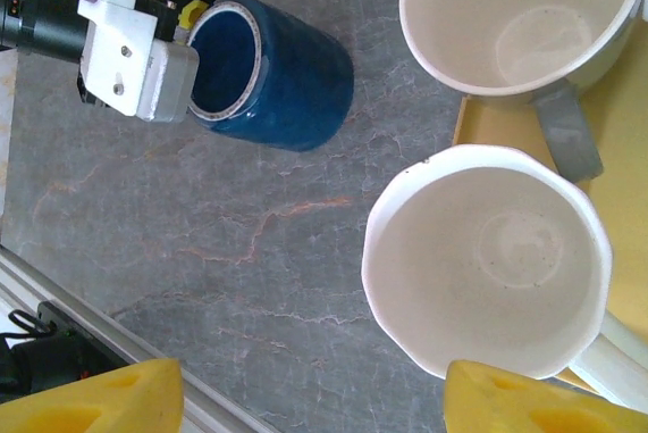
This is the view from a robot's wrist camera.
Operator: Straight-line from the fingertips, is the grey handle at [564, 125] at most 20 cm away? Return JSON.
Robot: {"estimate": true}
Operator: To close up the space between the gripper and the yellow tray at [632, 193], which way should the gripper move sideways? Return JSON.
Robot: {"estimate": "right"}
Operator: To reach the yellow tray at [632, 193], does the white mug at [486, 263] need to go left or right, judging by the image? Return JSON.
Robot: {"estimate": "right"}
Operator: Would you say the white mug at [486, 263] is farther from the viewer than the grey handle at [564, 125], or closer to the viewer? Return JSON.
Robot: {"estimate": "farther"}
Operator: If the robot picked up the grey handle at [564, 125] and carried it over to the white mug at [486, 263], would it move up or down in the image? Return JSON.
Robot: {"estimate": "down"}
